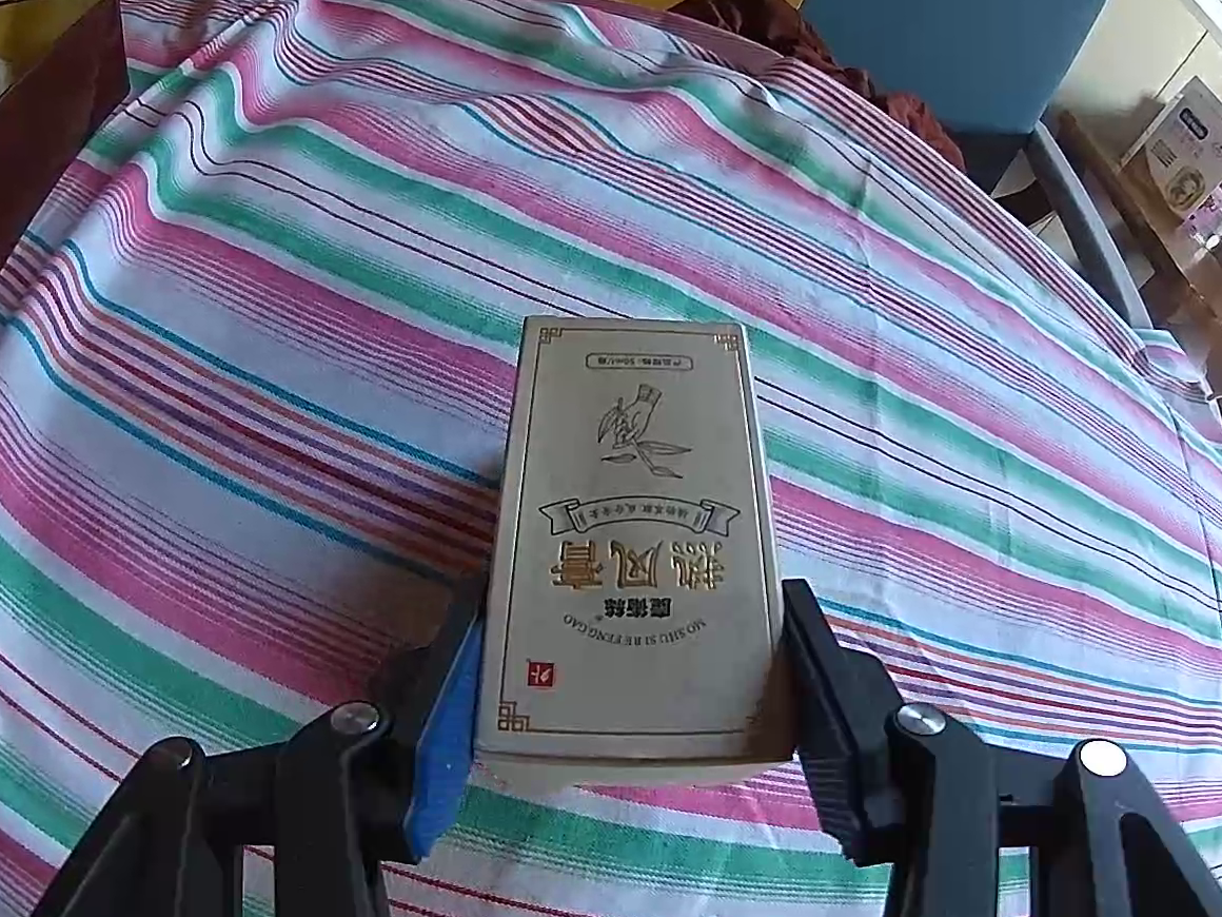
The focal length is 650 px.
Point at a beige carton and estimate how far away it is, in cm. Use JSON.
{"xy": [634, 539], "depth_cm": 11.6}
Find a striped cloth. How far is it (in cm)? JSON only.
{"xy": [966, 423], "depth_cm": 26.9}
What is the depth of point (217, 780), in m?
0.06
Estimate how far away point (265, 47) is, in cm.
22.3
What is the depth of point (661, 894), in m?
0.13
